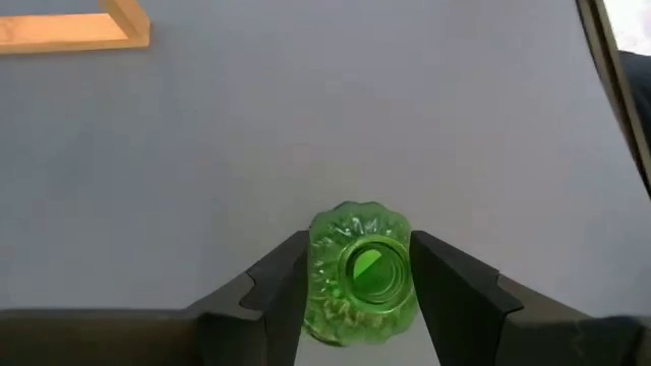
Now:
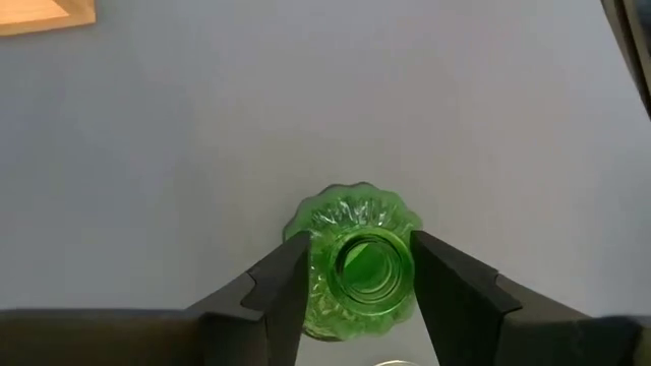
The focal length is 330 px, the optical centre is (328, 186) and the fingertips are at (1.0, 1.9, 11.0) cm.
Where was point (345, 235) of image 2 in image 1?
[354, 242]
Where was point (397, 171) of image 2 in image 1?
[403, 194]
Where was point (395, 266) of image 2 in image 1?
[398, 270]
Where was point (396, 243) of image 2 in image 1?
[401, 248]
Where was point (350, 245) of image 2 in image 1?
[358, 251]
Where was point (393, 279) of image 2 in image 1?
[397, 281]
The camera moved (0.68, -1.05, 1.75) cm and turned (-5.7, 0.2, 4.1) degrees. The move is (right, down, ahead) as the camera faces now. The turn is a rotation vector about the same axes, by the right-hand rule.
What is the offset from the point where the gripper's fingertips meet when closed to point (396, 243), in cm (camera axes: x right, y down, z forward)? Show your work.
Same point in image 1: (401, 248)
Lens distortion: small
Corrected for the turn = (401, 248) rotated by (5.7, -0.2, -4.1) degrees = (402, 209)
Shift in y = 209 - 243 = -34 px
Pixels from centre = 209 - 186 = 23 px
Depth = (focal length * move down - pixels from centre * move ahead) / shift = (330 * (-1.05) - 23 * 1.75) / (-34) = (-346.5 - 40.25) / (-34) = -386.75 / (-34) = 11.4 cm
Right of the camera = (x - centre x) * depth / focal length = (396 - 328) * 11.4 / 330 = 2.3 cm
Down from the camera = (y - centre y) * depth / focal length = (243 - 186) * 11.4 / 330 = 2.0 cm
Offset = (right, down, depth) - fingertips = (2.3, 2.0, 11.4) - (1.0, 1.9, 11.0) = (1.3, 0.1, 0.4) cm
Would the fingertips close on that exact spot? yes
